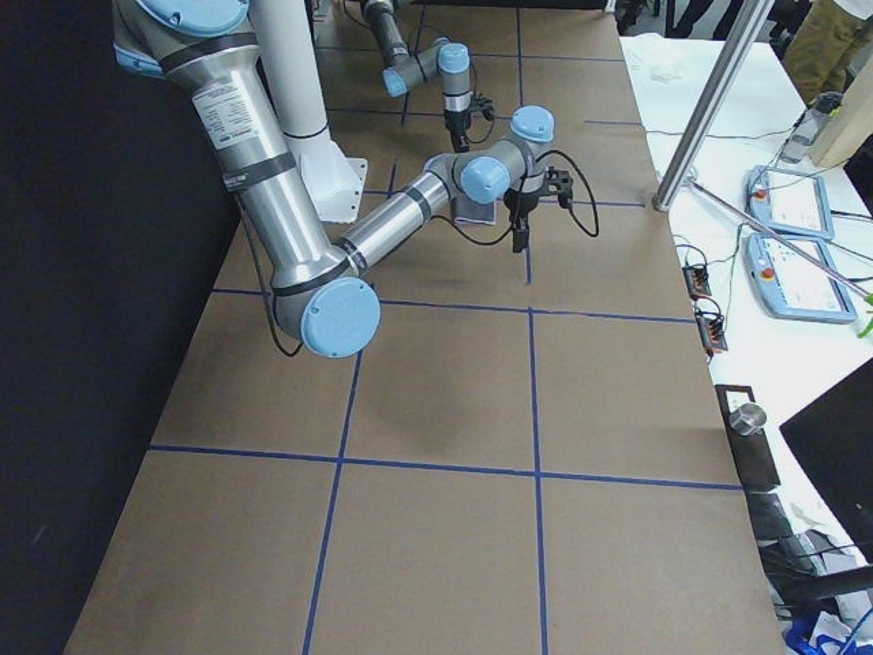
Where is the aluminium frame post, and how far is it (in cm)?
(718, 89), 113.0 cm
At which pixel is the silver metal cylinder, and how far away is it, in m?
(748, 419), 1.085 m
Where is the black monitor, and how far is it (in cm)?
(832, 435), 88.1 cm
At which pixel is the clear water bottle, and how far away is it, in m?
(798, 149), 1.622 m
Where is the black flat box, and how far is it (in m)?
(752, 456), 1.065 m
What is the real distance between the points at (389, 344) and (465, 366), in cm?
18.8
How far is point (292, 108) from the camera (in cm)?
120.6
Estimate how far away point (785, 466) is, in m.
1.113
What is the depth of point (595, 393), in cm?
111.0
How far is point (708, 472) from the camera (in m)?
1.008
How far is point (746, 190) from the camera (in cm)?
162.1
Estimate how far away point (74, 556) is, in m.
0.990
